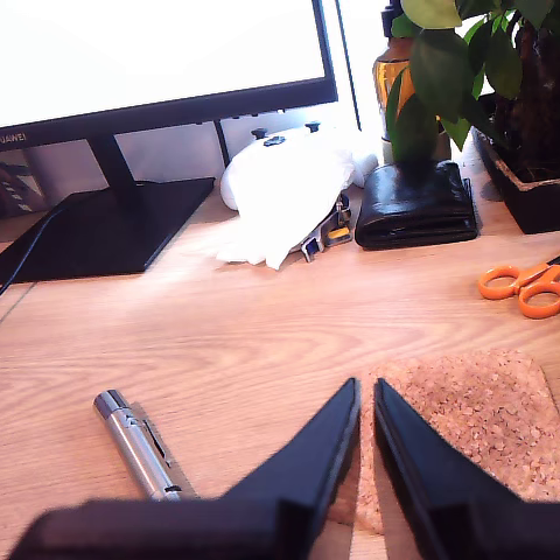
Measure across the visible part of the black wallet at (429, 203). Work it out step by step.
Actual size ≈ 9.1 cm
Endpoints: (360, 209), (471, 200)
Size in the image = √((471 - 360)² + (209 - 200)²) = 111 px
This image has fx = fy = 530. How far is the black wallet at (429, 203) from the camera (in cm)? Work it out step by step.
Distance from the camera = focal length · actual size / size in the image = 530 · 9.1 / 111 = 43.5 cm
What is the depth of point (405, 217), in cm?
41.9
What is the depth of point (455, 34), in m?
0.398
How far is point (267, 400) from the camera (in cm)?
30.4
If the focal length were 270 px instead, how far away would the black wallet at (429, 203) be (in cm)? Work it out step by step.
Distance from the camera = focal length · actual size / size in the image = 270 · 9.1 / 111 = 22.1 cm
